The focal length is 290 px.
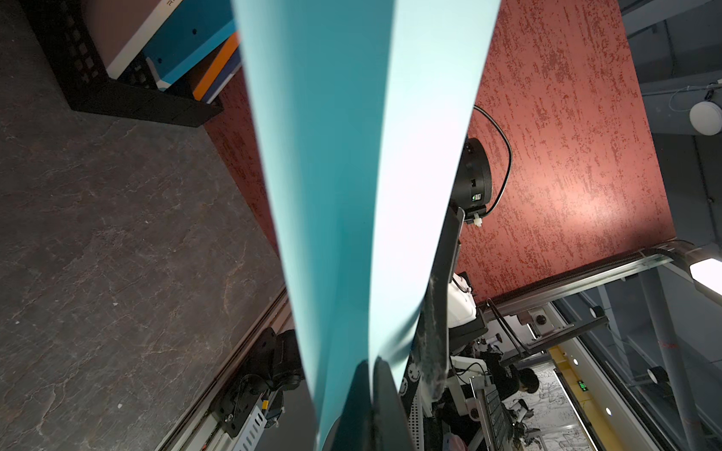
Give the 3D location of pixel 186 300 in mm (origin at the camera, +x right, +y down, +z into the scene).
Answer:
(-308, 124, 532)

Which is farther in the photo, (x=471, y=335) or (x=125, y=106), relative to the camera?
(x=125, y=106)

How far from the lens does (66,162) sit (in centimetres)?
43.9

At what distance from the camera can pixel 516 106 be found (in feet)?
2.094

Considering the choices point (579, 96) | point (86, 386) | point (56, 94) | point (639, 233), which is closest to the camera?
point (86, 386)

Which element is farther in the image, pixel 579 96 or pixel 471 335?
pixel 579 96

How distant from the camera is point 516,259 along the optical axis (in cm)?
74.9

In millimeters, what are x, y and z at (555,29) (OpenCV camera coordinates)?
(413, -390, 580)

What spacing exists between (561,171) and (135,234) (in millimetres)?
876

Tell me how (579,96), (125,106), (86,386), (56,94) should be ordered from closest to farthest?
(86,386) < (56,94) < (125,106) < (579,96)

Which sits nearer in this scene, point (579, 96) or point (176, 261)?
point (176, 261)

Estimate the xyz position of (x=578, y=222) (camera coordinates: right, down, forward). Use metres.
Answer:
(0.540, -0.008, 0.693)

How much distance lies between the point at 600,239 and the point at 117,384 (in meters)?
0.980

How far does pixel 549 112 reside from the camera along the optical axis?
2.067 feet

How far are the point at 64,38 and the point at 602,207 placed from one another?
108.6cm

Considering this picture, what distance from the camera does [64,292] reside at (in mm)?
390

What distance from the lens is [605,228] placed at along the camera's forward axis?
0.686m

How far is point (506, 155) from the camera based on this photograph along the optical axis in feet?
2.205

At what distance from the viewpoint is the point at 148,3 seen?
15.36 inches

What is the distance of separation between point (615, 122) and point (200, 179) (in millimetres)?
938

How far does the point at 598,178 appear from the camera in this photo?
0.655 m

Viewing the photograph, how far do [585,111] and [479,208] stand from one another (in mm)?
581

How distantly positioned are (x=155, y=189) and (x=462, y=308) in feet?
1.887
